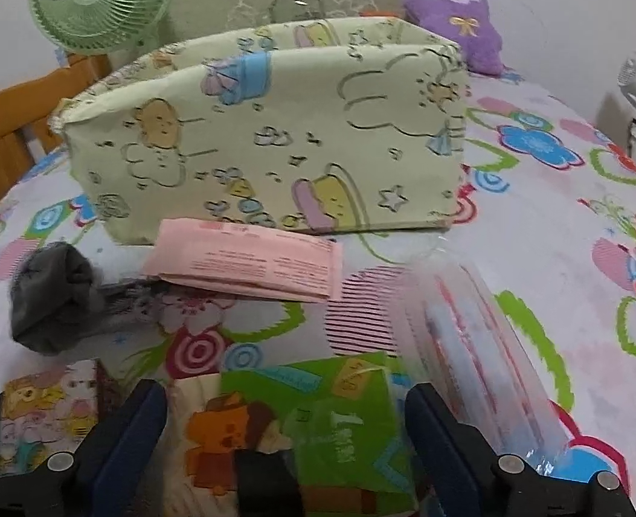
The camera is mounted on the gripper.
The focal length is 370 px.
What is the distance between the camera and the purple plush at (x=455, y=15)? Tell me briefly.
Close to 42.6 centimeters.

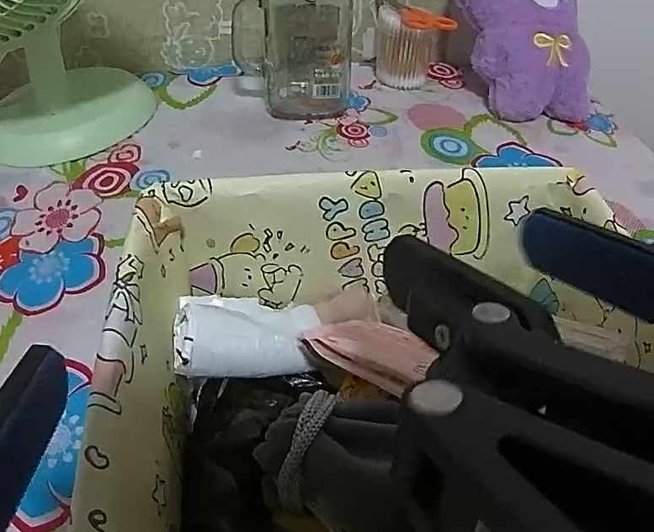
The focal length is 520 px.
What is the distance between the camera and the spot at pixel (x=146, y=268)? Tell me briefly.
Close to 17.1 centimeters.

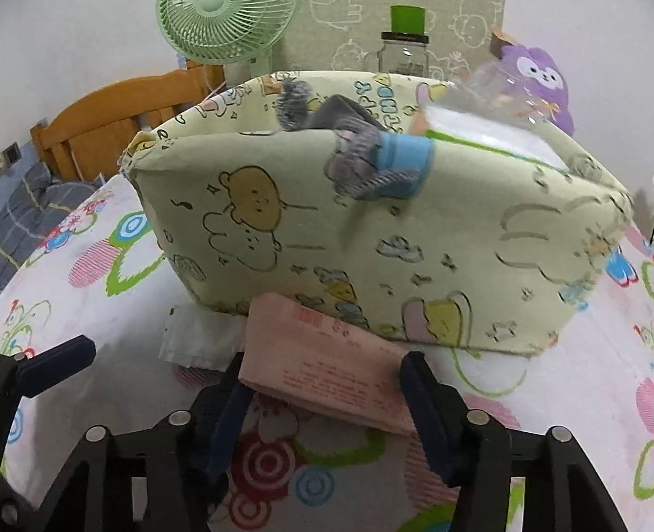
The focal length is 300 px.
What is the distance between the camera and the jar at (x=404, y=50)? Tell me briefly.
Close to 33.7 centimeters.

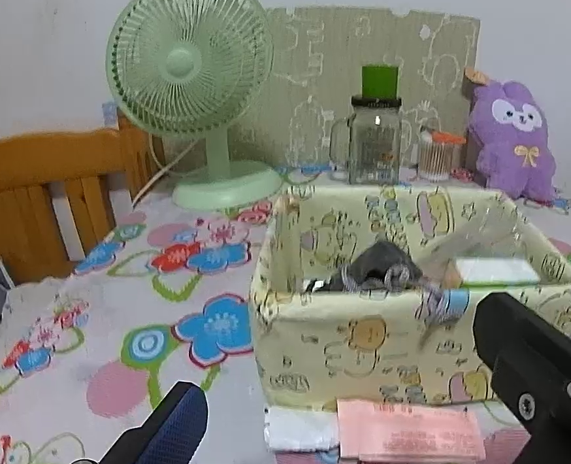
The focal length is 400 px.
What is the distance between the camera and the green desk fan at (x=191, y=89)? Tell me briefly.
Close to 45.6 centimeters.

